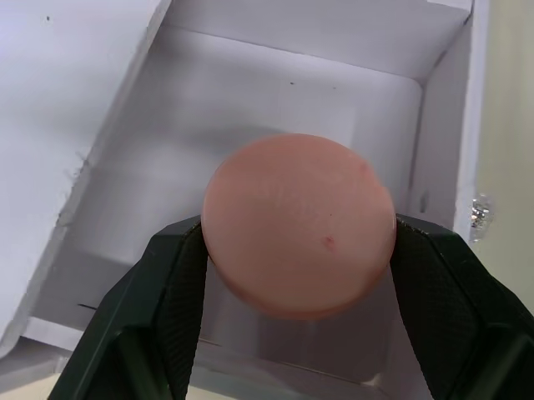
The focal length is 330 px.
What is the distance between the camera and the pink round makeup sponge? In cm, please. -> about 8.1cm
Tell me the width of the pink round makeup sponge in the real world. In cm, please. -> about 4.6cm
